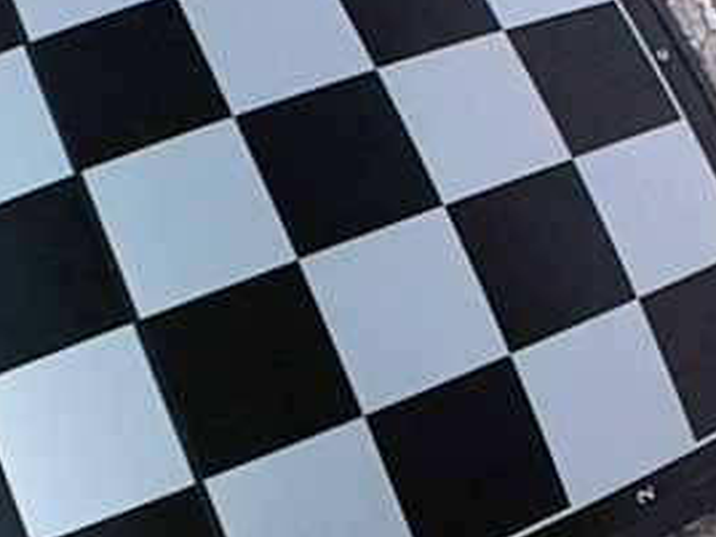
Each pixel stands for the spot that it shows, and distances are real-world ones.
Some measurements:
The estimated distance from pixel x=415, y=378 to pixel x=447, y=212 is 0.03m.
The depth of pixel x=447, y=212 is 0.18m.
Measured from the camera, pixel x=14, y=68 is 0.17m away.
